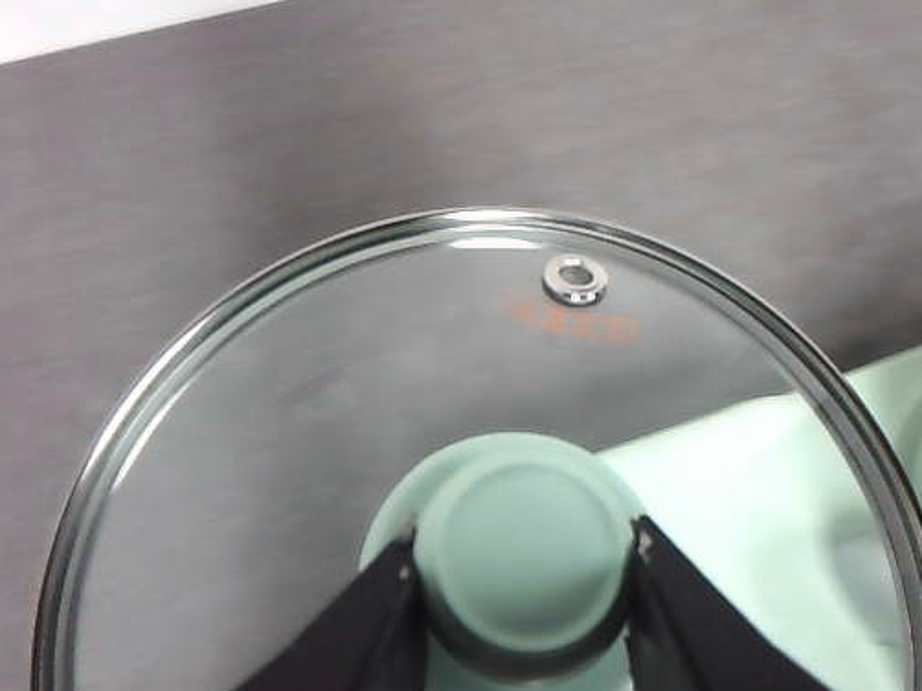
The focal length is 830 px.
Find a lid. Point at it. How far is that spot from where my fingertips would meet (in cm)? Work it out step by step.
Where the fingertips would meet: at (533, 550), depth ≈ 12.3 cm
Lid: at (722, 445), depth ≈ 31.0 cm
Ahead = object depth - fingertip depth = 31.0 - 12.3 = 18.7 cm
Right of the fingertips ≈ 7.2 cm
Down from the fingertips ≈ 0.6 cm
Distance = sqrt(ahead^2 + right^2 + down^2) = sqrt(18.7^2 + 7.2^2 + 0.6^2) = 20.0 cm
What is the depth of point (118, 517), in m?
0.15
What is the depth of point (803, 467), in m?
0.31
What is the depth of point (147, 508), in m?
0.16
